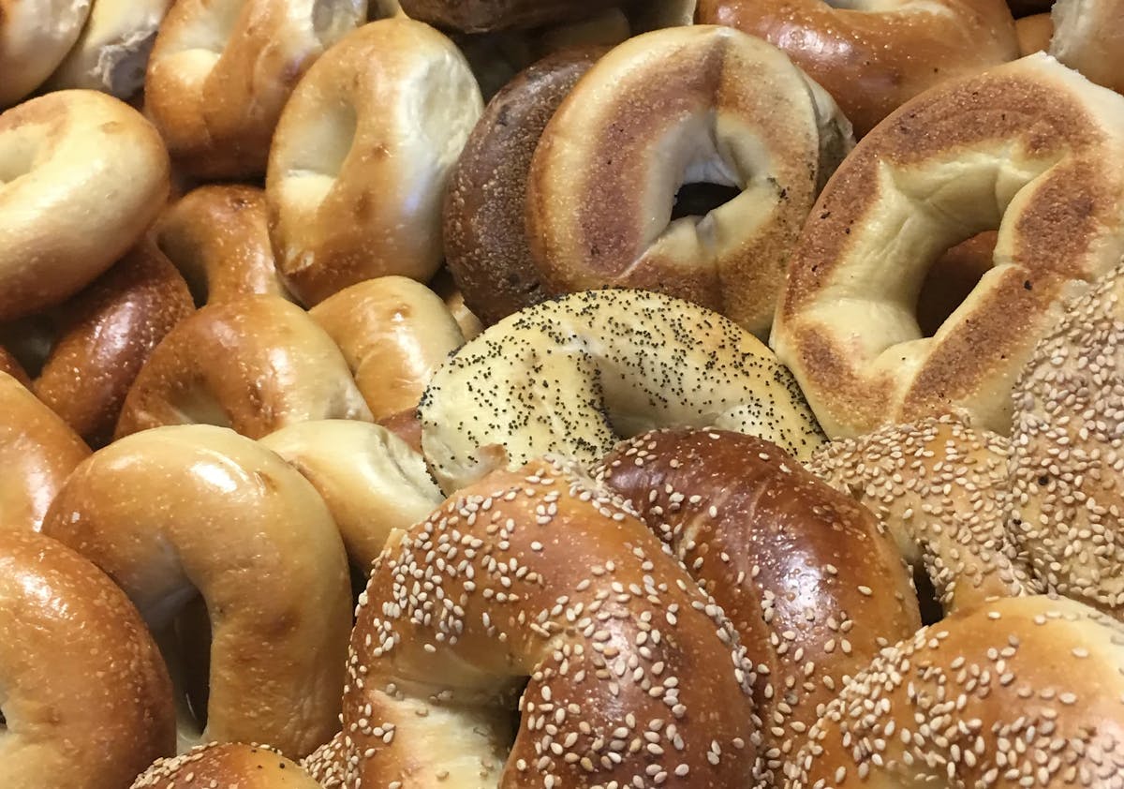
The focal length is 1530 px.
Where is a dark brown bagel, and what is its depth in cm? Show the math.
Pixel: (504, 187)
Opposite edges: (472, 311), (541, 60)
Span in pixels = √((541 − 472)² + (311 − 60)²) = 260 px
Real span ≈ 8.0 cm
Depth = focal length × real span / span in pixels = 1530 × 8.0 / 260 = 47.1 cm
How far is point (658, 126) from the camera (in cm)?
42.3
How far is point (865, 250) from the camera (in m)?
0.400
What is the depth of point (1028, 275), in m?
0.367
